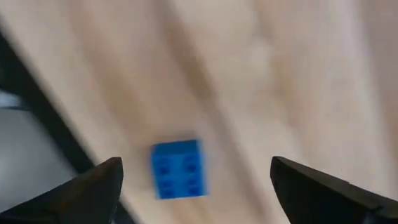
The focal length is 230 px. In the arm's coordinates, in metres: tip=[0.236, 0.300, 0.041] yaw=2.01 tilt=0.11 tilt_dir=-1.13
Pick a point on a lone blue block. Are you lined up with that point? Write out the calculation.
Lone blue block: pixel (178, 168)
Spot straight below the gripper: (201, 130)
Error right in the image ≈ -0.013 m
Error up in the image ≈ -0.019 m
Image right, in the arm's axes = (cos(yaw), sin(yaw)) = (cos(2.01), sin(2.01)) = (-0.425, 0.905)
Image up, in the arm's axes = (-sin(yaw), cos(yaw)) = (-0.905, -0.425)
Move = error right × image right + error up × image up = -0.013 × (-0.425, 0.905) + (-0.019) × (-0.905, -0.425) = (0.023, -0.004) m
Goal = tip + move = (0.236, 0.300) + (0.023, -0.004) = (0.259, 0.296) m
Length of the move = √(0.023² + (-0.004)²) = 0.023 m
Lined up (within 0.02 m)? 0.023 ≥ 0.02, so no
